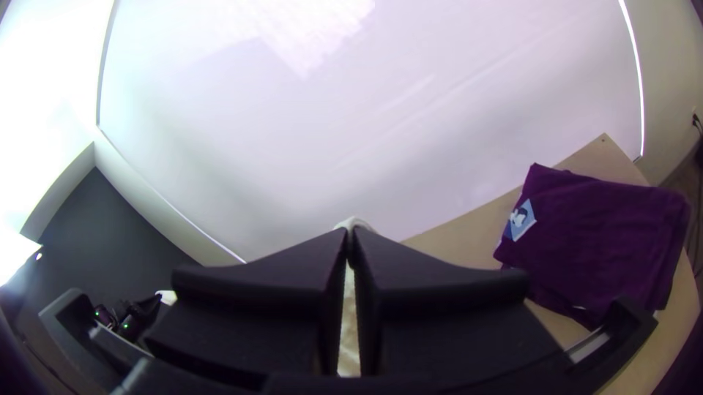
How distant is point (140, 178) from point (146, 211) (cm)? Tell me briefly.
From point (146, 211) to point (140, 178) it is 37.9cm.
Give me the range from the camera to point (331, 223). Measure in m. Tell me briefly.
From where the picture was taken, point (331, 223) is about 0.858m away.
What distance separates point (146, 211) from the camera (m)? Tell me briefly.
The z-distance from the camera to point (146, 211) is 1.208m.
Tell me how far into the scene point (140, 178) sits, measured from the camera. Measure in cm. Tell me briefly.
Relative to the camera, point (140, 178) sits at a depth of 98.4cm.
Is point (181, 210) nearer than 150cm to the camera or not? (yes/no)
yes
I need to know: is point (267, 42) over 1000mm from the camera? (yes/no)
no
